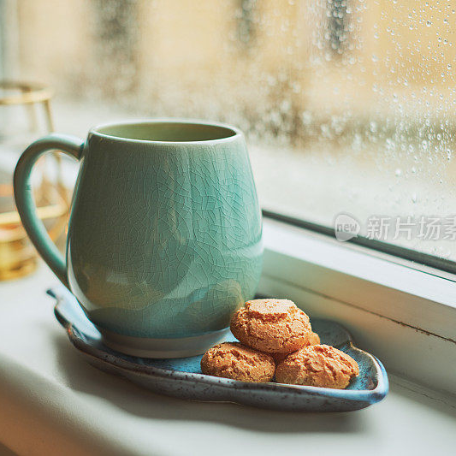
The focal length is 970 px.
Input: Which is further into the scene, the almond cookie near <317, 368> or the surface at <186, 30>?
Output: The surface at <186, 30>
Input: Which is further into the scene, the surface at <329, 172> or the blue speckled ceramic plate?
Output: The surface at <329, 172>
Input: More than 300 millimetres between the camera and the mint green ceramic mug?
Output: Yes
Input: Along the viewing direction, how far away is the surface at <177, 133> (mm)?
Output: 523 millimetres
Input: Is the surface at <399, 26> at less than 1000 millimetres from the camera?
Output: Yes
